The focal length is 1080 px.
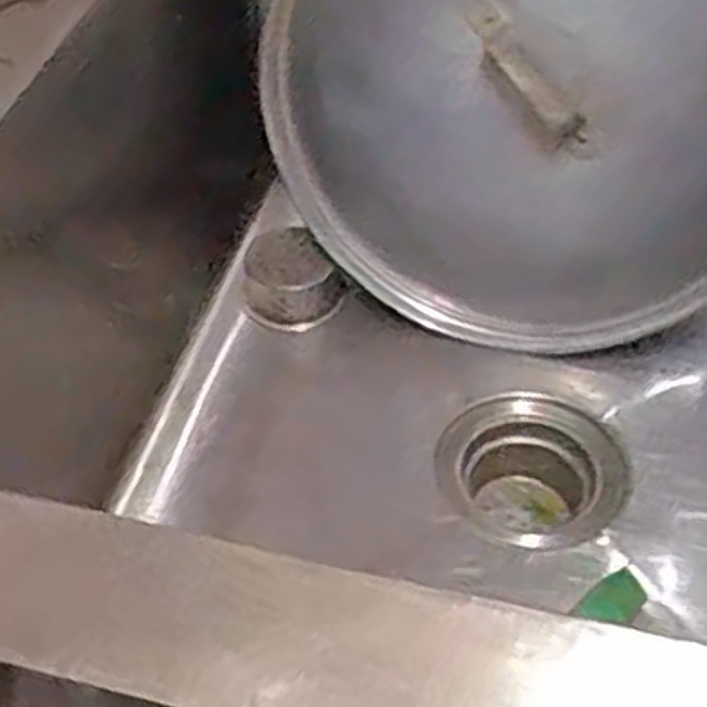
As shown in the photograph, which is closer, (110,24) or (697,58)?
(697,58)

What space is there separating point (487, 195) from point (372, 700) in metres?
0.44

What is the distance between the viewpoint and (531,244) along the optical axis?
687 mm

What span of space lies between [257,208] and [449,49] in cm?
17.6

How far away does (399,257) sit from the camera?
72.5cm

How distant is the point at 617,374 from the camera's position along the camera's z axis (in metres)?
0.71

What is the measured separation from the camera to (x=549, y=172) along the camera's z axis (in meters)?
0.66

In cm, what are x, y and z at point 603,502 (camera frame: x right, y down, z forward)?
(15.1, 9.0, 67.0)

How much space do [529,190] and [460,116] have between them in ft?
0.20

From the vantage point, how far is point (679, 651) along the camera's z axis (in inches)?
11.50

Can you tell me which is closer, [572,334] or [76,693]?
[76,693]

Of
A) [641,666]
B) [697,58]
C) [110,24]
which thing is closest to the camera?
[641,666]

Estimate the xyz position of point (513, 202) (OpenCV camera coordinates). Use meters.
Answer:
(0.099, -0.094, 0.674)

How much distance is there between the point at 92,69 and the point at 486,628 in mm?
554

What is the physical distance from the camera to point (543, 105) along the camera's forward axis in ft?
2.07

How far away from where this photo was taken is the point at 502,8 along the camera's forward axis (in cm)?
63.0

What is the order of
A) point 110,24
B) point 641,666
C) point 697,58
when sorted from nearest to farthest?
point 641,666 < point 697,58 < point 110,24

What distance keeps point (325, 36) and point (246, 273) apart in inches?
6.62

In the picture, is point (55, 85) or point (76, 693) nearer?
point (76, 693)

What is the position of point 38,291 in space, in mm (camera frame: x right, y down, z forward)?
(-220, -43, 742)

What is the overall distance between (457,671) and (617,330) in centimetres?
45.1

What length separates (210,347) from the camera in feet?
2.40

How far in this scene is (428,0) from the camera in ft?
2.14
